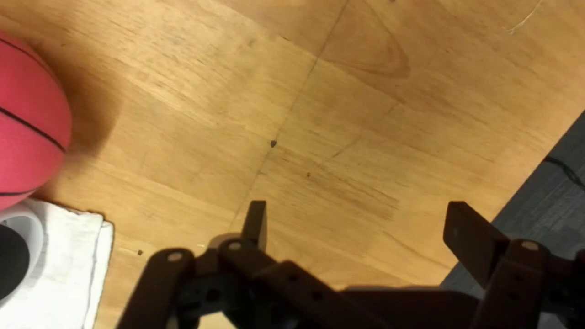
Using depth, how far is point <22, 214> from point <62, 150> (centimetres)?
8.1 centimetres
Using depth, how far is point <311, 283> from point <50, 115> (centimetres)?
19.7 centimetres
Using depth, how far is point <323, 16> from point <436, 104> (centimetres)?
11.9 centimetres
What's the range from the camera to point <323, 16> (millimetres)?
247 millimetres
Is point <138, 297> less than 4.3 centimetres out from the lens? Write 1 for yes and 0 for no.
0
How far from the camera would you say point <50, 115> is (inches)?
7.9 inches
